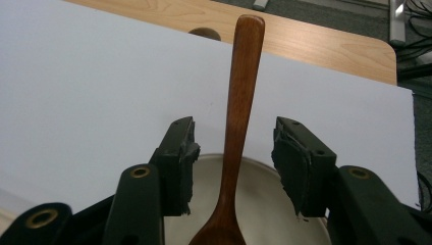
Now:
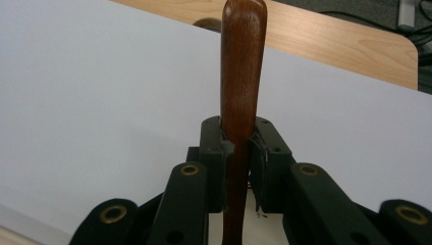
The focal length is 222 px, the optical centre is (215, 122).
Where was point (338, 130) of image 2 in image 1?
[321, 121]
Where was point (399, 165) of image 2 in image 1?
[380, 152]
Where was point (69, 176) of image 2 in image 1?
[70, 165]
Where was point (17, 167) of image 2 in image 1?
[23, 158]
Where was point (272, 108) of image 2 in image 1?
[259, 103]
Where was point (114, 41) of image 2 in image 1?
[116, 47]
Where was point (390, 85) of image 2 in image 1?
[369, 81]
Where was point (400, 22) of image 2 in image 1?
[392, 38]
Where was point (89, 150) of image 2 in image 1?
[89, 142]
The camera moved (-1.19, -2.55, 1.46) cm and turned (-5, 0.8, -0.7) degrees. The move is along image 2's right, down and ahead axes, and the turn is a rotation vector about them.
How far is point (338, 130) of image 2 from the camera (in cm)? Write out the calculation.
In image 1: (321, 121)
Lens distortion: small
Corrected for the turn = (321, 121) rotated by (5, -0.8, 0.7) degrees = (318, 103)
Parallax in y = 103 - 130 = -27 px
Pixels from centre = 103 - 122 = -19 px
Depth = (focal length × move down - pixels from centre × move ahead) / parallax = (222 × (-2.55) - (-19) × 1.46) / (-27) = (-566.1 - (-27.74)) / (-27) = -538.36 / (-27) = 19.9 cm
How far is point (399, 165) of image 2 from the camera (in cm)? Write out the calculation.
In image 1: (380, 152)
Lens distortion: small
Corrected for the turn = (380, 152) rotated by (5, -0.8, 0.7) degrees = (374, 134)
Parallax in y = 134 - 165 = -31 px
Pixels from centre = 134 - 122 = 12 px
Depth = (focal length × move down - pixels from centre × move ahead) / parallax = (222 × (-2.55) - 12 × 1.46) / (-31) = (-566.1 - 17.52) / (-31) = -583.62 / (-31) = 18.8 cm
